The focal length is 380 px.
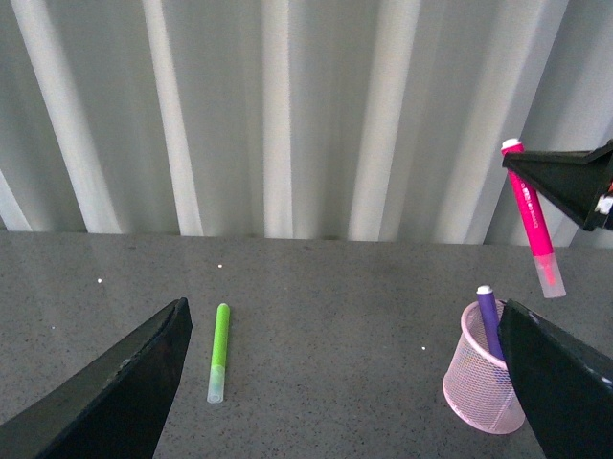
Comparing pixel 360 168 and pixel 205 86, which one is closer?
pixel 205 86

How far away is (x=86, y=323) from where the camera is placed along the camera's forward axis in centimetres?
47.1

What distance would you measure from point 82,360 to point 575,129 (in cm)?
72.8

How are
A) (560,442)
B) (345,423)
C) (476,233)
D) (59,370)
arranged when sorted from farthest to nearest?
1. (476,233)
2. (59,370)
3. (345,423)
4. (560,442)

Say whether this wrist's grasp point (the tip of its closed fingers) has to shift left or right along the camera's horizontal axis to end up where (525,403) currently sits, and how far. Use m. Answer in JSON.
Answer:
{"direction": "right", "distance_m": 0.043}

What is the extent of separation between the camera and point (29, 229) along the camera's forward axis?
0.64 metres

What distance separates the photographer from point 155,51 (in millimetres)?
479

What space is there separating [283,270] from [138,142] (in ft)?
1.01

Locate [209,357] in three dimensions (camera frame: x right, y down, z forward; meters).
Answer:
(-0.111, 0.139, 0.435)

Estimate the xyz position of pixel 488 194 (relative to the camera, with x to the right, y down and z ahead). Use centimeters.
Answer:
(30.0, -6.7, 62.6)

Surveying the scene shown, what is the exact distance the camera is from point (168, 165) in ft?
2.02

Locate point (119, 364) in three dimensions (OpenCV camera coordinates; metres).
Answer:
(-0.036, 0.025, 0.072)

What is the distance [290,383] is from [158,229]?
1.363 feet

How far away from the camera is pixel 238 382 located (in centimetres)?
40.8

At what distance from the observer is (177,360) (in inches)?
3.60

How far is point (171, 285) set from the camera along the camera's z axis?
0.54 metres

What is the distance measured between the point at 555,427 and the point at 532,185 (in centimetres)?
23.4

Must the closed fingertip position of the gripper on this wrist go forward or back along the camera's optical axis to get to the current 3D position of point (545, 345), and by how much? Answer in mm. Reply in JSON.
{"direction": "back", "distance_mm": 20}

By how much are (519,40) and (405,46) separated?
0.503 ft

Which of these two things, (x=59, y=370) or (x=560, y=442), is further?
(x=59, y=370)

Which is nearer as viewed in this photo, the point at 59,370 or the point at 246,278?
the point at 59,370

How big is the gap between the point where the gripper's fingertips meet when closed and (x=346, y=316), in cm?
41.2

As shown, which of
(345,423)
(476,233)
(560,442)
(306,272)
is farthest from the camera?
(476,233)

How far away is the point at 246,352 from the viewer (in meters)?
0.44

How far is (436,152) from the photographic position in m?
0.63

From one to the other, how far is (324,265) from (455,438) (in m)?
0.30

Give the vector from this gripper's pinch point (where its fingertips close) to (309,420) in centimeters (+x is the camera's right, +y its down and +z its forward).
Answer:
(-0.6, 16.1, 27.2)
